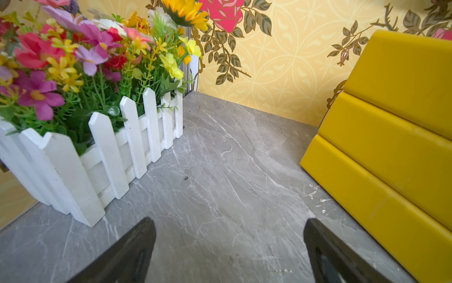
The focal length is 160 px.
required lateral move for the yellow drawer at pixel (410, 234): right
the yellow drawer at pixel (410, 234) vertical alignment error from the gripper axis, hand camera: 10 cm down
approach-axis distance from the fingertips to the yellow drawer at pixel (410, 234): 6 cm
